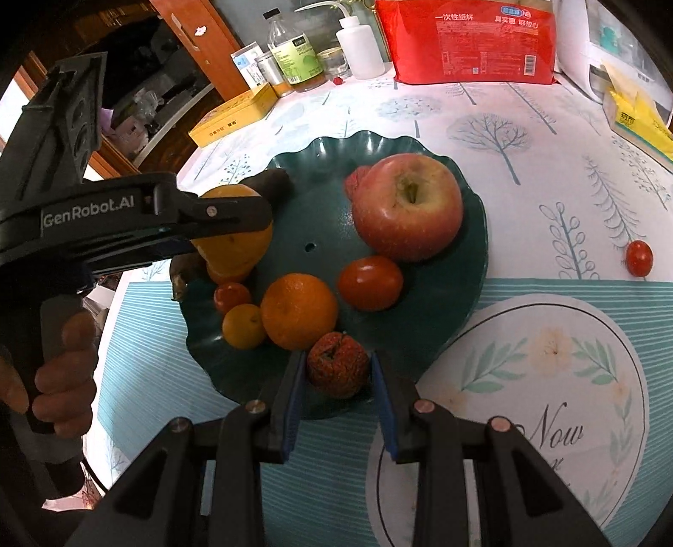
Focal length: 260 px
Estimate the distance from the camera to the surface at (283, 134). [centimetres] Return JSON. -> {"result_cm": 33.5}
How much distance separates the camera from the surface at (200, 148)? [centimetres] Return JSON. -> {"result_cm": 47.7}
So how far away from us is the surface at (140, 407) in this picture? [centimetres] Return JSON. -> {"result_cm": 19.4}
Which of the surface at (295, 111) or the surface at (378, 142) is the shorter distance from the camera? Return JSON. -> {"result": "surface at (378, 142)"}
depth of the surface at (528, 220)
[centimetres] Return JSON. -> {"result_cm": 15.2}
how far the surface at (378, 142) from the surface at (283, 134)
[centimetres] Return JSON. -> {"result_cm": 19.0}
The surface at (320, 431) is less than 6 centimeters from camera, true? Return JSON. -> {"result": false}
